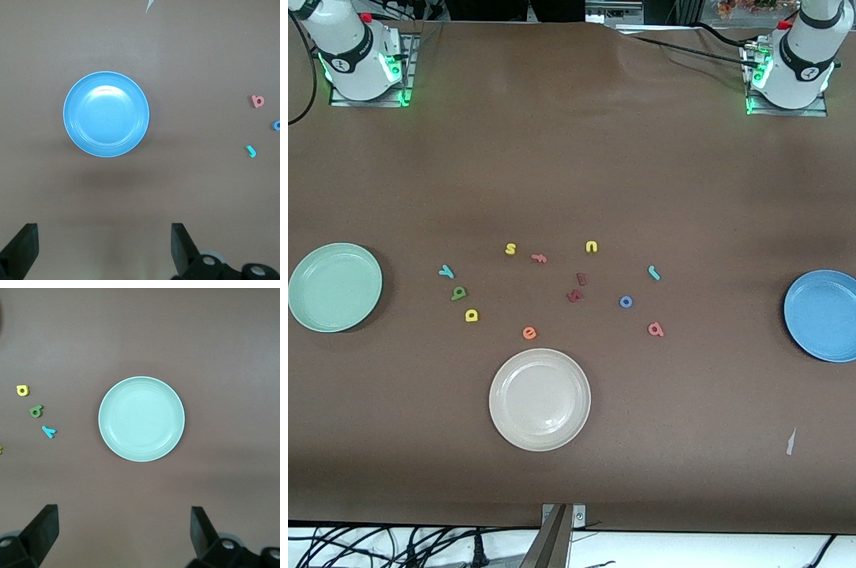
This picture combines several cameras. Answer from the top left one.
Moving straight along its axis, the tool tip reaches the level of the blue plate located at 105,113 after 38.2 cm.
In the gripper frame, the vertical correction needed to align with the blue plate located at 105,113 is 9.8 cm up.
